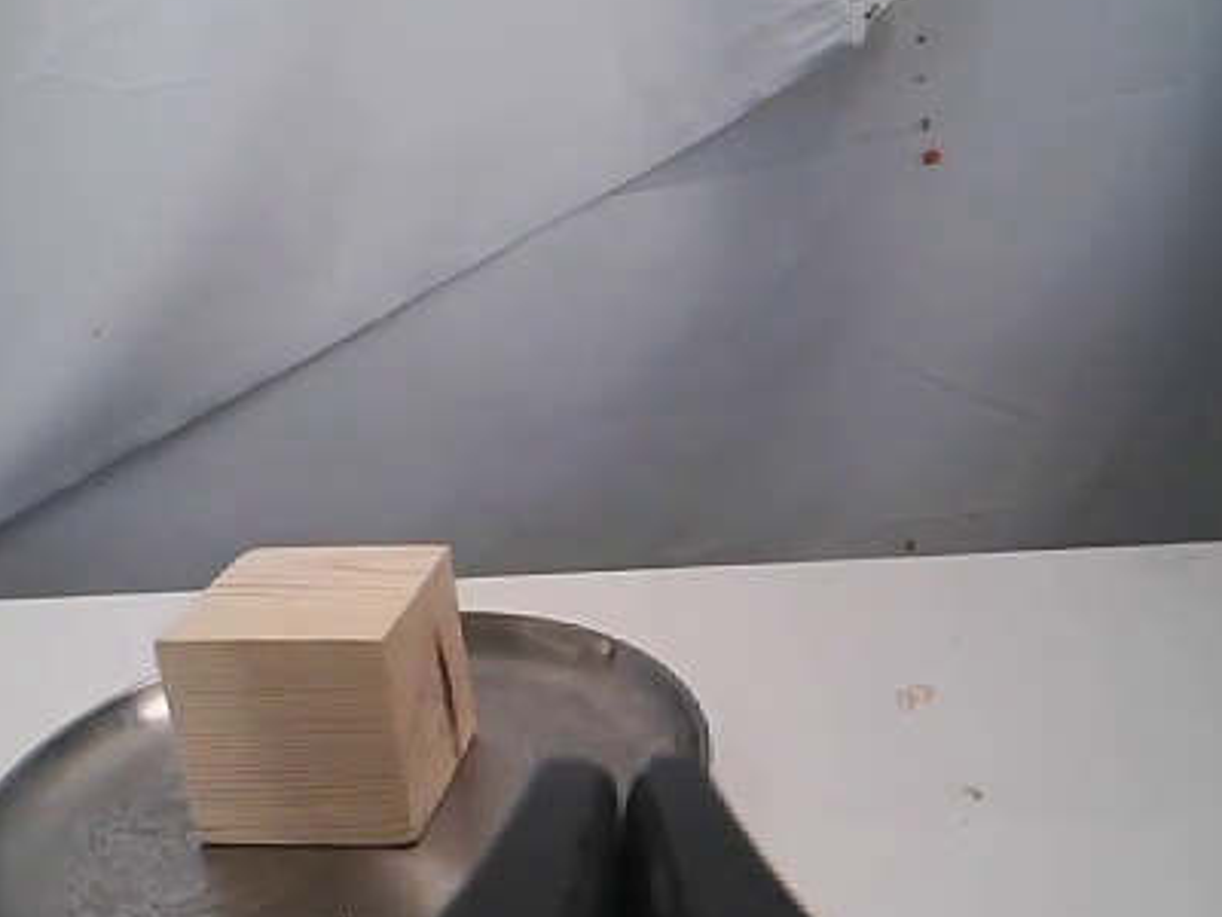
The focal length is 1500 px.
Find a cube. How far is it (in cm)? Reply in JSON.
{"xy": [313, 698], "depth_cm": 49.1}
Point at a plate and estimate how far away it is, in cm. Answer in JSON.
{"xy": [99, 881], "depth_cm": 50.7}
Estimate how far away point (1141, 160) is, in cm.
84.6
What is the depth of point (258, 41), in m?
0.859
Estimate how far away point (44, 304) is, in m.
0.944
